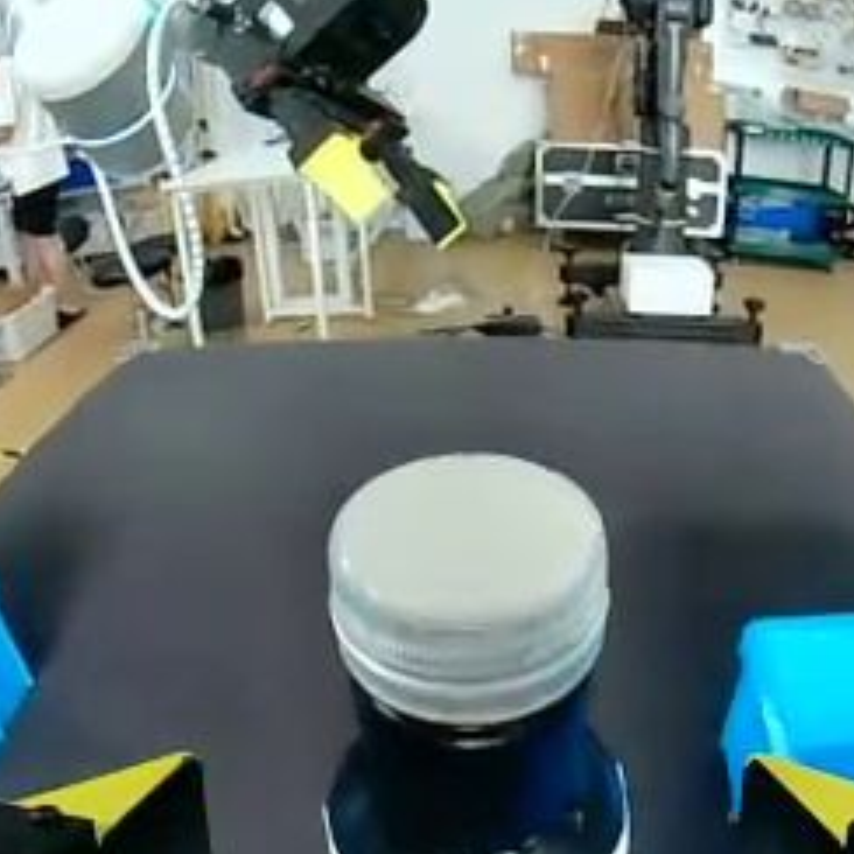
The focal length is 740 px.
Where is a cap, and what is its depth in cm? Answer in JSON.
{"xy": [463, 558], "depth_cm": 9.8}
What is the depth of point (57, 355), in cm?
269.2
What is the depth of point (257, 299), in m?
3.04
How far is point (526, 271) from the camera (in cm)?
336.7
